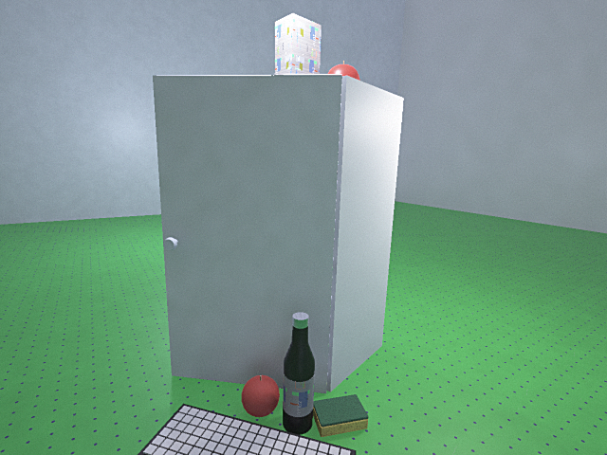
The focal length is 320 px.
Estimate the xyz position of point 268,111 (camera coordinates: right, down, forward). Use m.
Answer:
(-0.066, -0.222, 0.611)

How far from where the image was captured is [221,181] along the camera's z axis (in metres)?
0.65

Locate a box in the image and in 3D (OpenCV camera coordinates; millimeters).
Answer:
[297, 46], at (-14, -423, 750)

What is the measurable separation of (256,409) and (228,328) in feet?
0.58

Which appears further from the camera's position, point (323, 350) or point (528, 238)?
point (528, 238)

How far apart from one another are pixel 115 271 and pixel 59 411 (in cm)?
88.2

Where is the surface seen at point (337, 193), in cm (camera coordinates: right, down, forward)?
(6.7, -6.7, 64.0)

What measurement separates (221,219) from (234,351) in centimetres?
30.4

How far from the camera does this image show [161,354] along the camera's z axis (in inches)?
33.42

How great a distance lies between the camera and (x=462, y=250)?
1.96 metres

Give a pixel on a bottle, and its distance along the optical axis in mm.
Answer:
(299,379), 586 mm

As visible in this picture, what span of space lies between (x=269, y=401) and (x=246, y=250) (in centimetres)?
30.1

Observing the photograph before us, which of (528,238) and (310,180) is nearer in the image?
(310,180)

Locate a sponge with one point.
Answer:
[340, 415]

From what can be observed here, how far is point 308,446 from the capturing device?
56.7 cm

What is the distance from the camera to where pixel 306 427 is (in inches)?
24.18

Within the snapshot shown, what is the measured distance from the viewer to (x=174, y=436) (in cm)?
58.0

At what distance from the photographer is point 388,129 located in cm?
74.5

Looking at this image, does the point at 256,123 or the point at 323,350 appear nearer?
the point at 256,123

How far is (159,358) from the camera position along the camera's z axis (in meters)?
0.83
